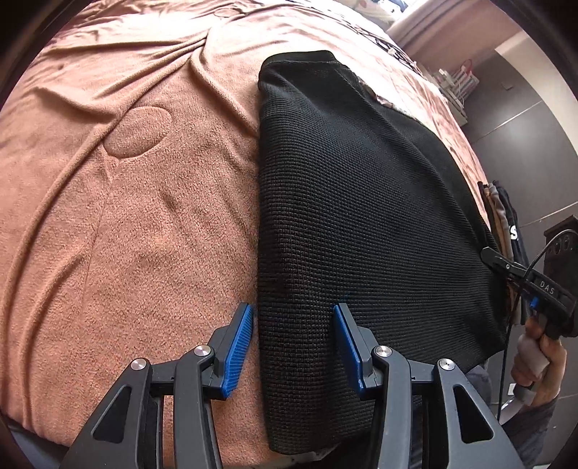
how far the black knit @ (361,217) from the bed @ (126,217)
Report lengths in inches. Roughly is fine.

6

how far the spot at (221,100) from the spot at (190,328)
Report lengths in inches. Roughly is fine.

7

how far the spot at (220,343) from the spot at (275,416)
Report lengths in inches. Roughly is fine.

2

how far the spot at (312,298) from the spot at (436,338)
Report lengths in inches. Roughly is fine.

5

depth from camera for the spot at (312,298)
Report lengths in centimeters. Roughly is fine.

11

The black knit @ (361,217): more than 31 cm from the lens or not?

no

